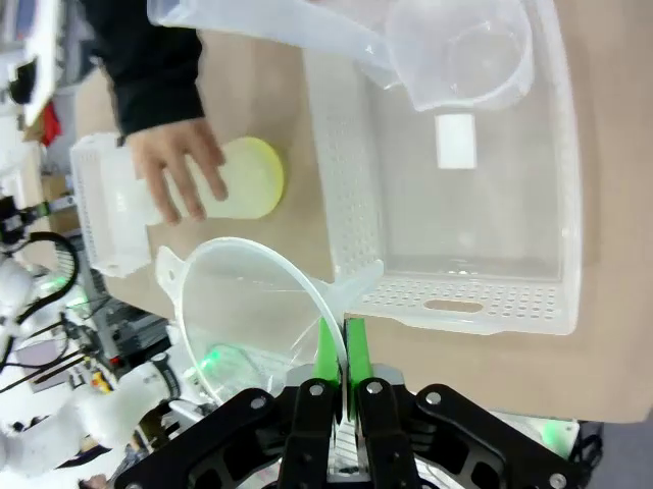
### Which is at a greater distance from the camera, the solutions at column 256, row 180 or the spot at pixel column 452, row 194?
The solutions at column 256, row 180, I'd say.

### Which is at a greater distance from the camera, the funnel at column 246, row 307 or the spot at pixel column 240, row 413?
The funnel at column 246, row 307, I'd say.

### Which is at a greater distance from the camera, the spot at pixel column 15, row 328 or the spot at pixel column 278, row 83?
The spot at pixel column 15, row 328, I'd say.

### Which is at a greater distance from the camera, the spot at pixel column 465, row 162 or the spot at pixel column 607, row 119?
The spot at pixel column 465, row 162, I'd say.

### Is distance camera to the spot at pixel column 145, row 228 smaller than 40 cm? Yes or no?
no

